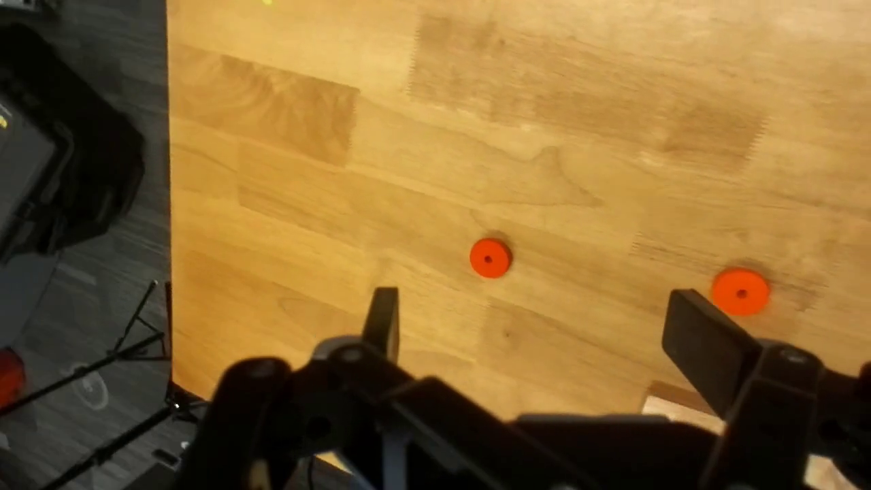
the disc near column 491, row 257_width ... 37 mm.
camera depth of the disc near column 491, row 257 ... 443 mm.
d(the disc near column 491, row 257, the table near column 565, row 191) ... 85 mm.
